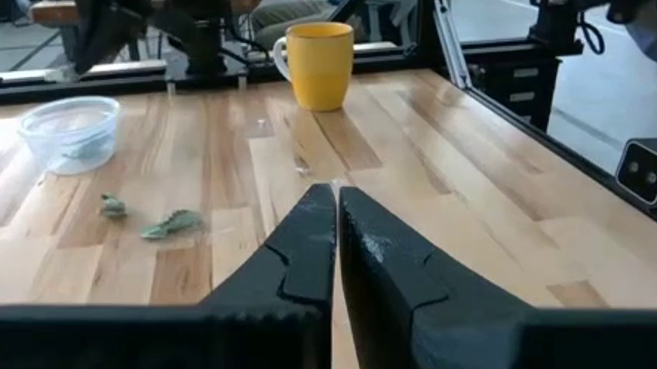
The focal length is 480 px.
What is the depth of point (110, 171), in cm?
50.5
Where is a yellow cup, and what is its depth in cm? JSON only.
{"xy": [315, 67], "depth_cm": 60.3}
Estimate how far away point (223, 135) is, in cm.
57.8
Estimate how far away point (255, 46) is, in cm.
79.8
